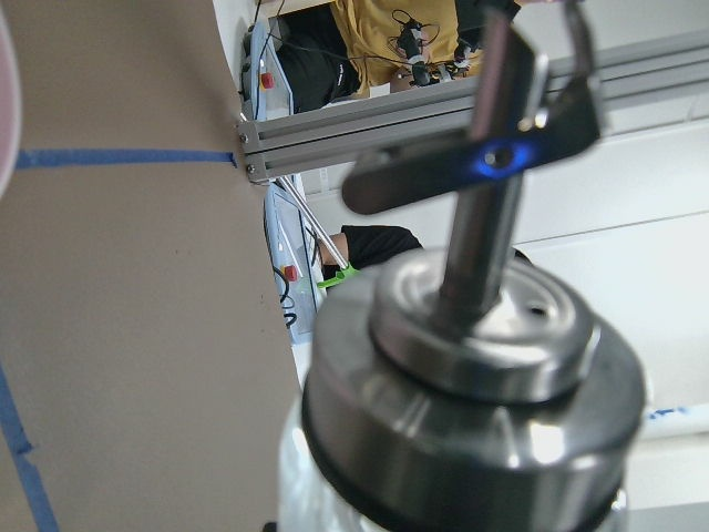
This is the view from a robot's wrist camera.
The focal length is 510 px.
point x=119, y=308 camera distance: 32 centimeters
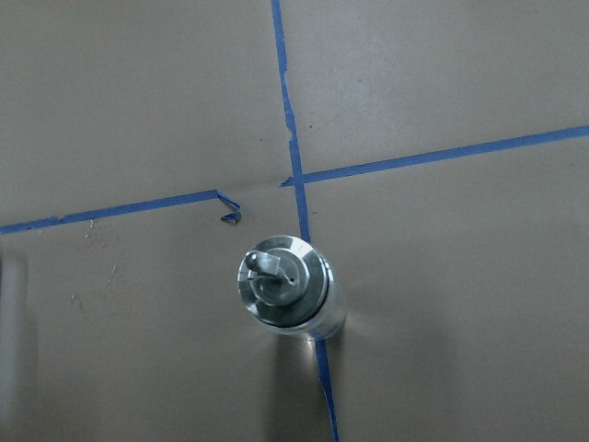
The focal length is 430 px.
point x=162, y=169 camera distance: 46 centimeters
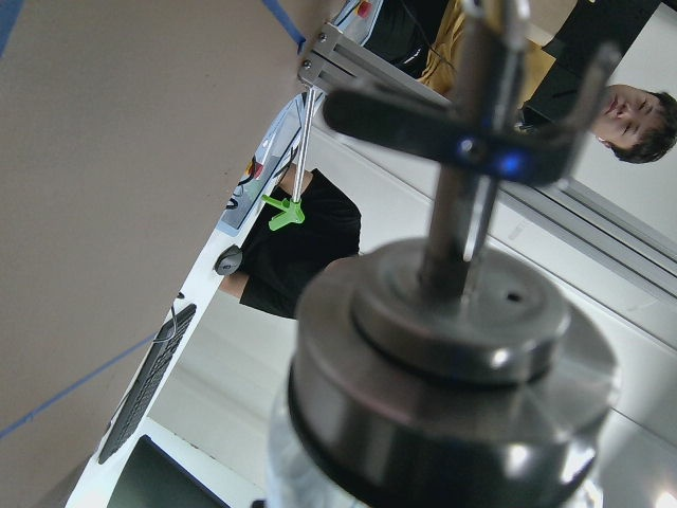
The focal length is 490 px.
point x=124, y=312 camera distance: 50 centimeters
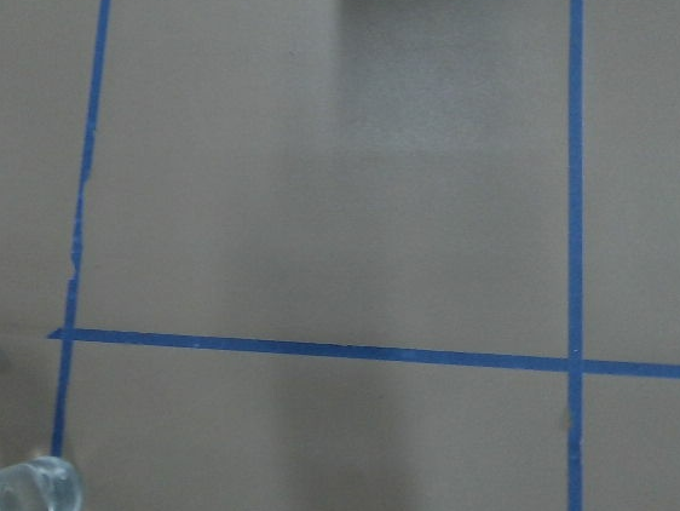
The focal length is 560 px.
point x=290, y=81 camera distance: 46 centimeters
